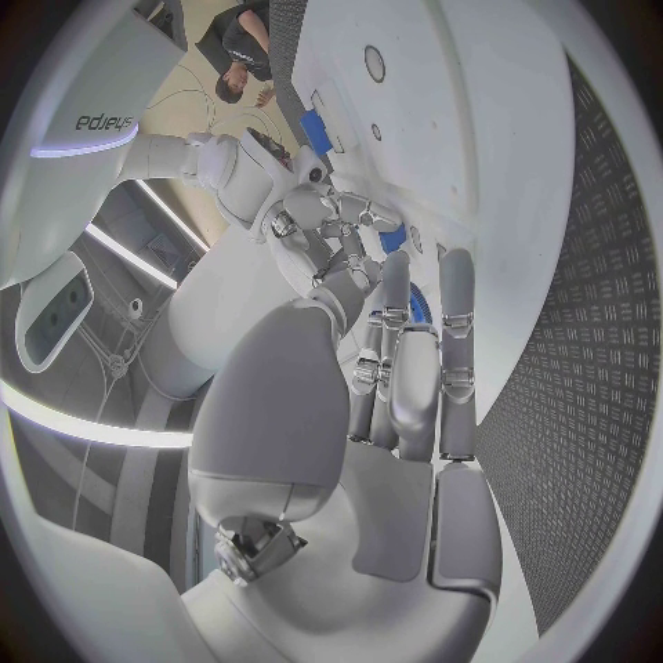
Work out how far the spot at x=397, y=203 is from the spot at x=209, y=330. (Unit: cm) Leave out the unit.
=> 189.0
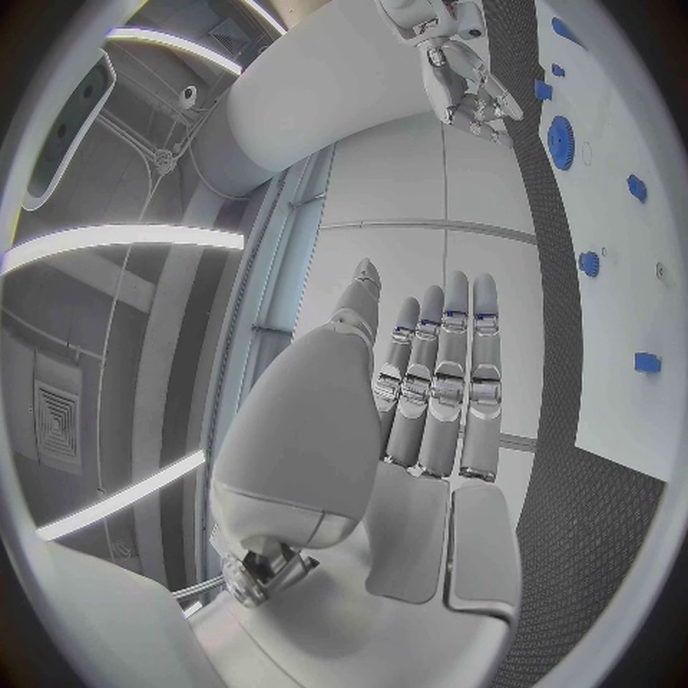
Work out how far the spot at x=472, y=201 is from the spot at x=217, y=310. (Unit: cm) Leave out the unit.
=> 190.4
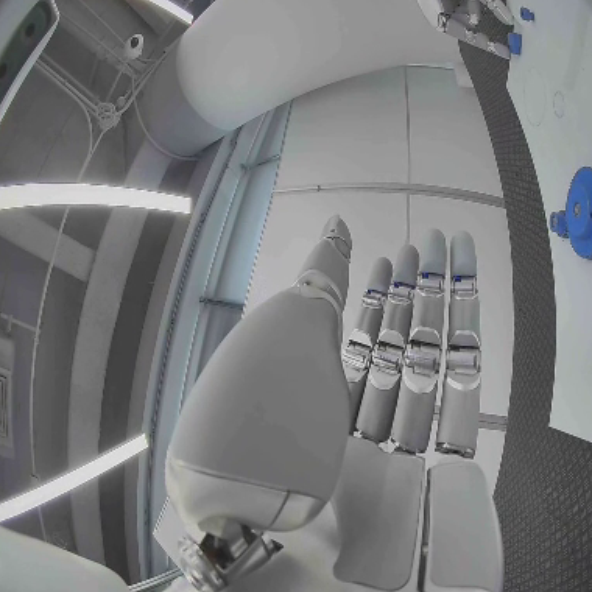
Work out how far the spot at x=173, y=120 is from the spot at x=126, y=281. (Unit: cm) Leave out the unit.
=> 111.1
